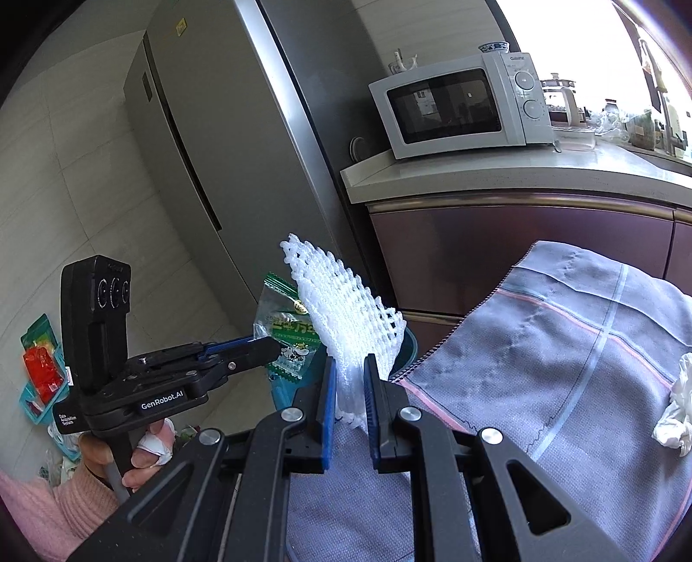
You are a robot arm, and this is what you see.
Tell me if the point at (531, 242) is beyond 24 in from the camera. (yes/no) no
How far is the point at (371, 189) to the point at (148, 174)? Roughly is fine. I get 47 in.
Can you estimate how far the point at (259, 435) is from the point at (377, 273)? Roughly is fine. About 27 in, straight-line.
Please tell me the depth of the point at (289, 104) as seen from the camera. Roughly is fine. The point at (289, 104) sits about 18 in away.
Checking: how far is the point at (377, 273) from my camera right now? Roughly is fine. 29 in from the camera.
Is the point at (148, 174) further away from the camera than the point at (371, 189)? (yes/no) yes
the depth at the point at (223, 128)? Roughly is fine. It's about 21 in away.
Is the point at (259, 435) nearer than 5 in to the camera or not? (yes/no) yes
